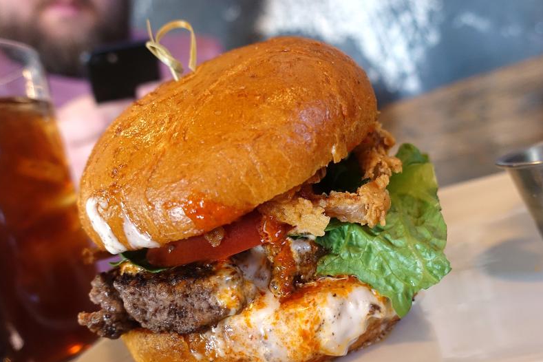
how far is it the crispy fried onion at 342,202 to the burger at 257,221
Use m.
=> 0.032 m
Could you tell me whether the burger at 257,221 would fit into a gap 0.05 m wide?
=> No
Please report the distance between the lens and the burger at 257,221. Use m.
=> 0.231 m
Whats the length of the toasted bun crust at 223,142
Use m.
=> 0.109 m
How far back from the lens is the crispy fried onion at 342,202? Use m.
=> 0.227 m
